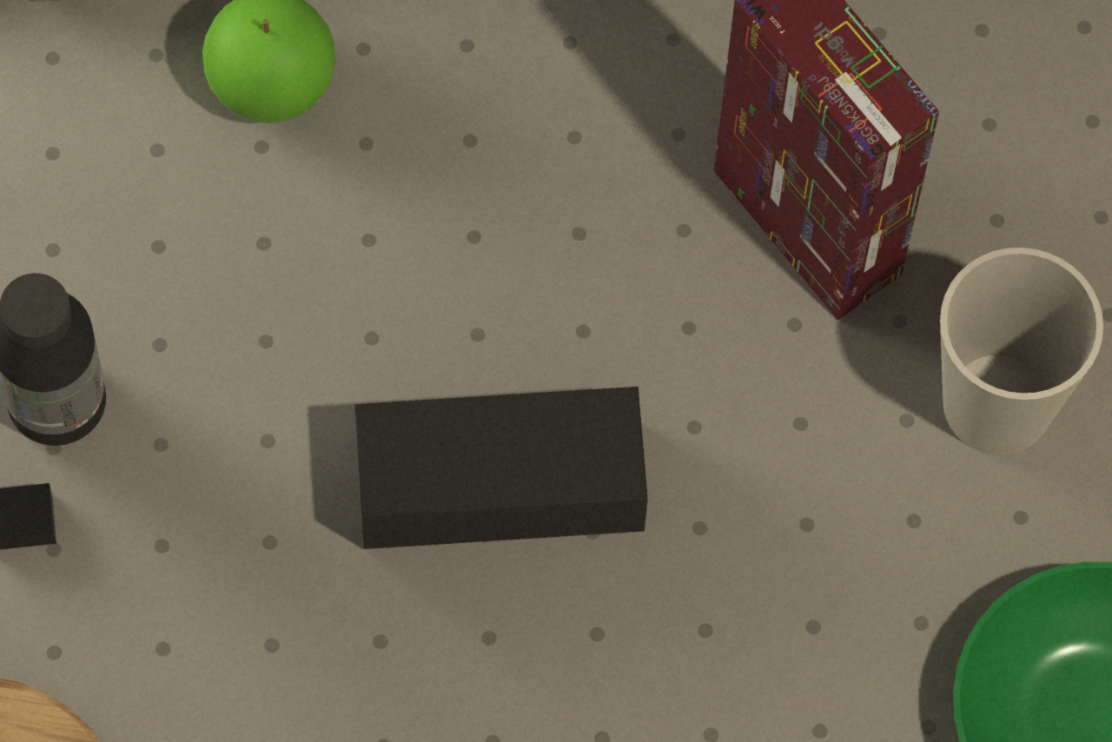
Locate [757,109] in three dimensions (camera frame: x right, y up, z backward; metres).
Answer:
(0.089, 0.115, -2.076)

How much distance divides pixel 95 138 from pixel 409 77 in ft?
0.491

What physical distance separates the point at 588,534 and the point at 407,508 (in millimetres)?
93

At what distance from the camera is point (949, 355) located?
2050mm

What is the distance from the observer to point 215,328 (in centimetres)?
215.5

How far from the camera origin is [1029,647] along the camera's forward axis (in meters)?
2.097

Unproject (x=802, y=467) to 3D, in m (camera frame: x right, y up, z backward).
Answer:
(0.112, -0.044, -2.136)

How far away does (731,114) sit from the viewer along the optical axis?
83.13 inches

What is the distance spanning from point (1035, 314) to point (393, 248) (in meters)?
0.298

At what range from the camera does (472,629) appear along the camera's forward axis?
6.910 feet

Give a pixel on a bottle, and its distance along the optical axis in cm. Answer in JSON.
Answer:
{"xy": [49, 361], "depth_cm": 205.0}

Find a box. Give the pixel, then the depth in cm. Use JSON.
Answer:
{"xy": [501, 467], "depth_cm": 208.5}

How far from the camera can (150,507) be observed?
2124 millimetres

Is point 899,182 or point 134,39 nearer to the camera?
point 899,182

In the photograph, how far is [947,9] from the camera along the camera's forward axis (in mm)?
2219

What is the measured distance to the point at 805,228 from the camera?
83.47 inches

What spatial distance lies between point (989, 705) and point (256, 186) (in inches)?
16.42

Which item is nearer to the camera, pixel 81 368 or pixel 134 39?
pixel 81 368
